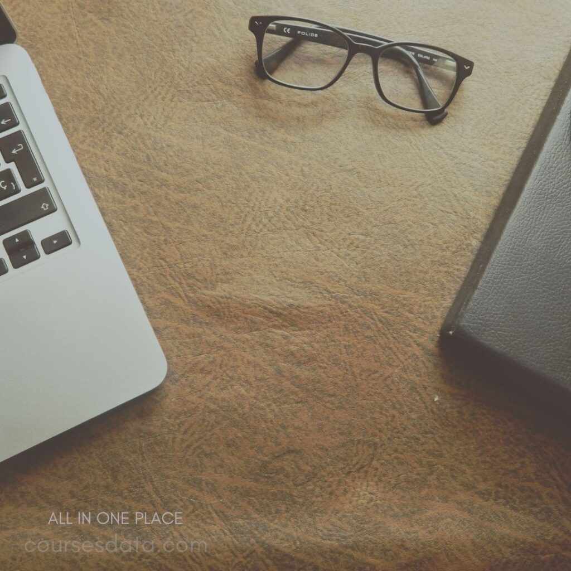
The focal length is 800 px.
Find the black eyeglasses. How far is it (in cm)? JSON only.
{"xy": [338, 48], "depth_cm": 49.5}
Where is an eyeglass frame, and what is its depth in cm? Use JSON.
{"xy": [354, 50], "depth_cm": 48.9}
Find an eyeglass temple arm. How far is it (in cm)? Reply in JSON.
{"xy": [338, 43], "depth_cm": 49.2}
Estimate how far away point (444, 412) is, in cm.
47.0
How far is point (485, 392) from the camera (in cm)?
47.1
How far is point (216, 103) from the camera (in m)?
0.486
